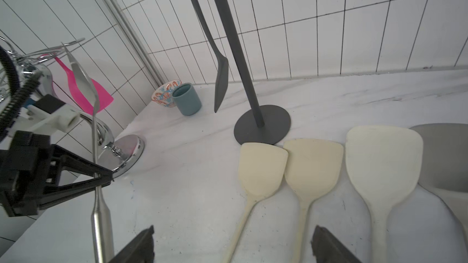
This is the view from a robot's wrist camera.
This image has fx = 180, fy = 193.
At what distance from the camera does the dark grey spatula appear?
369 mm
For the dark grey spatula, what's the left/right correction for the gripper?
Left by 25 mm
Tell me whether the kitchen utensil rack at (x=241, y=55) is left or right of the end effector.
Right
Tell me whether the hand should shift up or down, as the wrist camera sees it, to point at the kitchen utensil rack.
Up
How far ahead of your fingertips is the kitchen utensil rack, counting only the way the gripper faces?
298 mm
